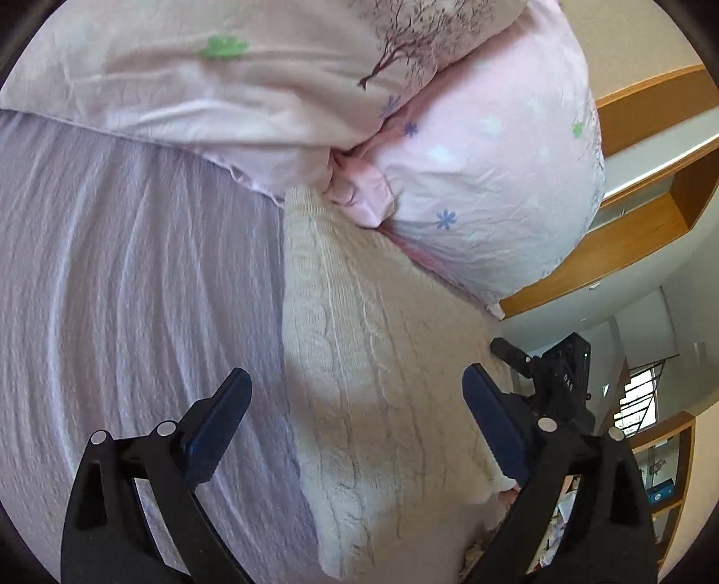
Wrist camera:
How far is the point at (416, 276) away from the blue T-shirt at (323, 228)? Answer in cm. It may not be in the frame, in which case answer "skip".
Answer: skip
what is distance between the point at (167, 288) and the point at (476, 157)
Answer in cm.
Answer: 24.4 cm
